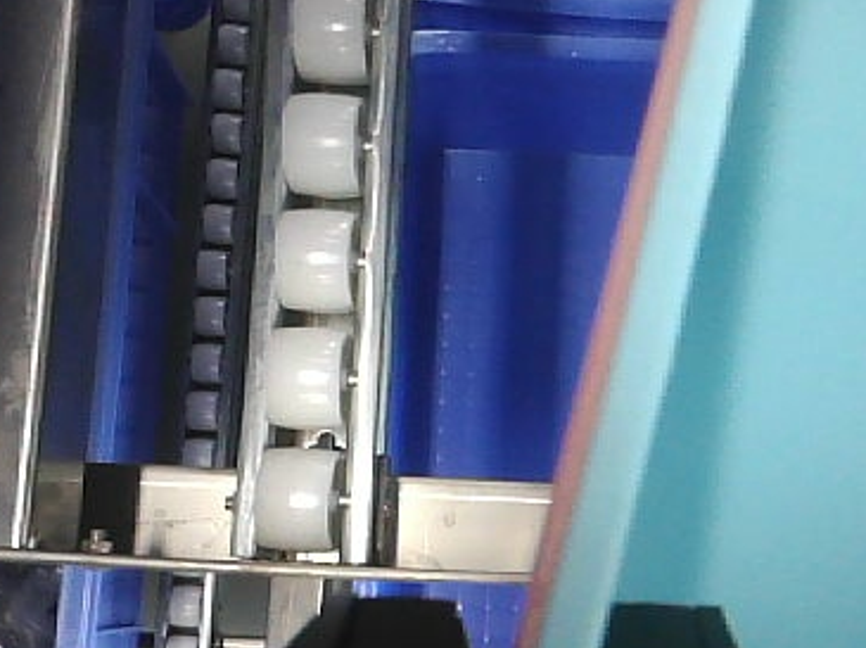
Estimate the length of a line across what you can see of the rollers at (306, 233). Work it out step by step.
Real size ≈ 2.7 cm
Edges: (271, 231), (368, 238)
Size in the image = √((368 − 271)² + (238 − 231)²) = 97 px
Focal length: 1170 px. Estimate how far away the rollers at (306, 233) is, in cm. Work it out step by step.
Depth = focal length × real size / size in the image = 1170 × 2.7 / 97 = 32.6 cm
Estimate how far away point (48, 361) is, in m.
0.305
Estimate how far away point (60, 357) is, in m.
0.313
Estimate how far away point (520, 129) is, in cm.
80.2
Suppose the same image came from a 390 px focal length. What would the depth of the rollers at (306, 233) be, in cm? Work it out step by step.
Depth = focal length × real size / size in the image = 390 × 2.7 / 97 = 10.9 cm
